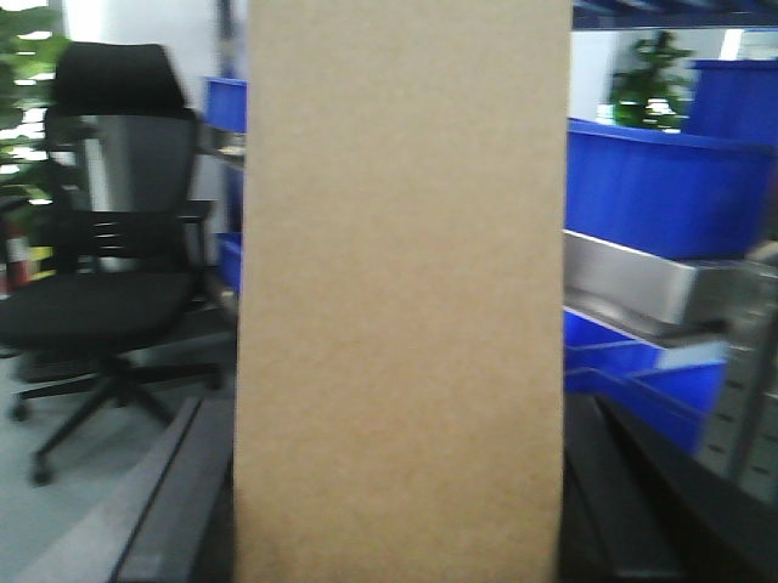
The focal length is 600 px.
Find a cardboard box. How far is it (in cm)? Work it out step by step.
Position in the image: (401, 243)
Opposite edges: (243, 288), (562, 294)
Size in pixels = √((562 − 243)² + (294 − 288)²) = 319 px
Real size ≈ 4.5 cm
Distance = focal length × real size ÷ size in pixels = 600 × 4.5 ÷ 319 = 8.5 cm
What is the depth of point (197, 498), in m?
0.078
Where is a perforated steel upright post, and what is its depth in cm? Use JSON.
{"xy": [742, 426], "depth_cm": 73.3}
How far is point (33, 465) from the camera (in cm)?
194.1
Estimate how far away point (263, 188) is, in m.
0.083
